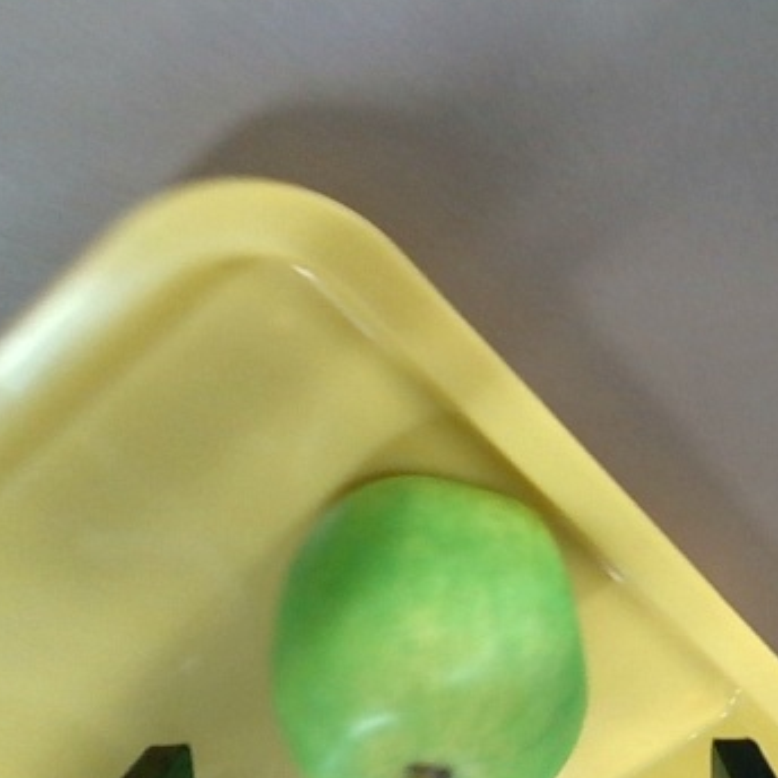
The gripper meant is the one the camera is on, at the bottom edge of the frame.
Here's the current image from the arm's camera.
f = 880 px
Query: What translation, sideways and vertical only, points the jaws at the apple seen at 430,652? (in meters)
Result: left: 0.006 m, up: 0.011 m
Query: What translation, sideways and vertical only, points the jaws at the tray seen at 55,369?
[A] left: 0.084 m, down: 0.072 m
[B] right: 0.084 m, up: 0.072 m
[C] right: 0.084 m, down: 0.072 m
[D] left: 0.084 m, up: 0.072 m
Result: D
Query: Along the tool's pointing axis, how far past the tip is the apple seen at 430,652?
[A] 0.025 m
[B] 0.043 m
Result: A
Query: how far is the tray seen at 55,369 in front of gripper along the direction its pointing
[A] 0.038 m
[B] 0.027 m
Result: B
